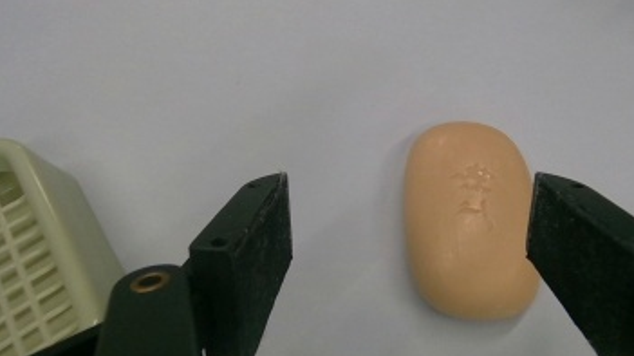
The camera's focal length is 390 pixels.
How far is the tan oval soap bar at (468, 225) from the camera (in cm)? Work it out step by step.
Physical size ≈ 8.7 cm
Endpoints: (461, 124), (476, 319)
Size in the image = √((476 − 461)² + (319 − 124)²) = 196 px
Distance = focal length × physical size ÷ size in the image = 390 × 8.7 ÷ 196 = 17.3 cm
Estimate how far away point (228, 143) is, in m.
0.21
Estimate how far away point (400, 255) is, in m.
0.18
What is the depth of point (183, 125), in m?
0.21
